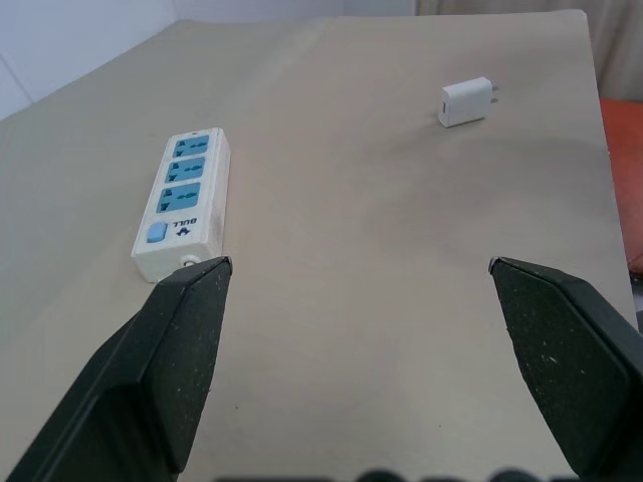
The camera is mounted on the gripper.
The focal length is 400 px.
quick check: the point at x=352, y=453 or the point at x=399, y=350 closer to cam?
point at x=352, y=453
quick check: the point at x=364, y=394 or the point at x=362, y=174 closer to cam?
point at x=364, y=394
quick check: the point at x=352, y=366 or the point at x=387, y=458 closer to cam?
point at x=387, y=458
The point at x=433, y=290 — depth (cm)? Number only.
25.7
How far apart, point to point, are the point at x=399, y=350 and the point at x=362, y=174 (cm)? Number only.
18.2
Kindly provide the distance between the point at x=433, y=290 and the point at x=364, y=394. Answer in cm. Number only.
8.2
